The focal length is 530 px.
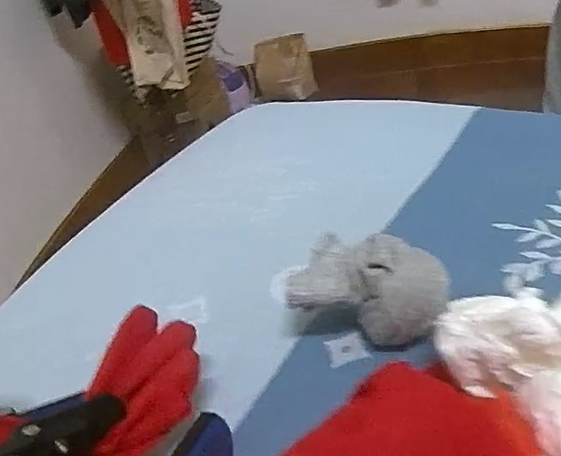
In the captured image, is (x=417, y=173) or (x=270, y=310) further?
(x=417, y=173)

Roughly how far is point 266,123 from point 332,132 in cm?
8.9

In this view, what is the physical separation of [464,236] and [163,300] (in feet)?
0.617

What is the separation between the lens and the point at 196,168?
475mm

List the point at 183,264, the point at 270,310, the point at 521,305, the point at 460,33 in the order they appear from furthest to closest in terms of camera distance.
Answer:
the point at 460,33, the point at 183,264, the point at 270,310, the point at 521,305

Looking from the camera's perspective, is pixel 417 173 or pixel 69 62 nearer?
pixel 417 173

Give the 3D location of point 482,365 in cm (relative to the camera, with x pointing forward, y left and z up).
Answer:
(17.5, -7.3, -5.0)

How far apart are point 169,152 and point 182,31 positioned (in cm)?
37.0

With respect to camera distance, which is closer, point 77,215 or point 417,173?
point 417,173

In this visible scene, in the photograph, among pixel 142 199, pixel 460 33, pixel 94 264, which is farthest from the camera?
pixel 460 33

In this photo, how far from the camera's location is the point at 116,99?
170.3 centimetres

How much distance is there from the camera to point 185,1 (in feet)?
4.636

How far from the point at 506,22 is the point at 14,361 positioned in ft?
6.852

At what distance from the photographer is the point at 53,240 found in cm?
135.7

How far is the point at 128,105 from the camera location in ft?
5.699

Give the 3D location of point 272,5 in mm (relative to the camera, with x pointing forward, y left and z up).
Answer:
(2025, 75, 912)

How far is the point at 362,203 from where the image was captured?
1.131 feet

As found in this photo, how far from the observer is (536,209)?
28.5 centimetres

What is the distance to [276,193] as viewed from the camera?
388 mm

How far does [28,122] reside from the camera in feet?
4.260

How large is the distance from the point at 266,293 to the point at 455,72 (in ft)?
6.398

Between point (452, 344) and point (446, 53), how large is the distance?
6.628ft

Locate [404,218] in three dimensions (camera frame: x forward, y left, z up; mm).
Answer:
(317, -77, 6)
